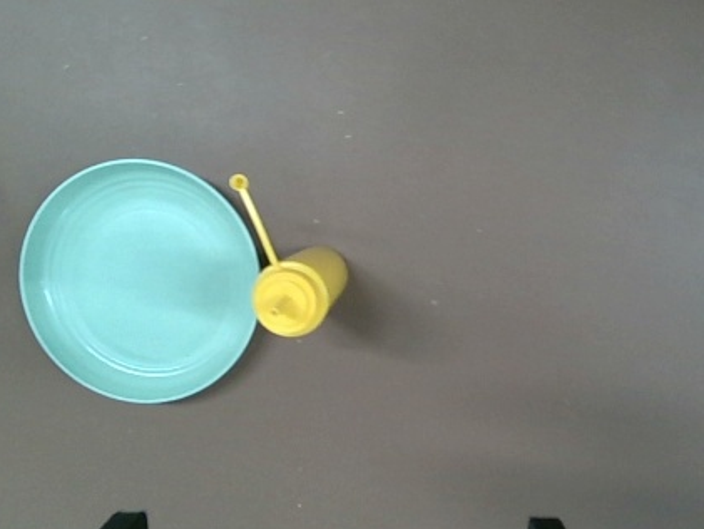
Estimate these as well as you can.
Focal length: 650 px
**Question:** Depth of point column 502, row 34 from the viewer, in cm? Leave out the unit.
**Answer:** 51.1

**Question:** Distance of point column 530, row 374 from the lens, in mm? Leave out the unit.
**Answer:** 532

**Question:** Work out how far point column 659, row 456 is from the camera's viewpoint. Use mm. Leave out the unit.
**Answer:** 528

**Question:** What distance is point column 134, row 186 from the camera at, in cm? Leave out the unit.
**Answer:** 53.9

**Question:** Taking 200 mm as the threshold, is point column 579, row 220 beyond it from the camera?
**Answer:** Yes

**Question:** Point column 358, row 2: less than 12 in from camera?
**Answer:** No

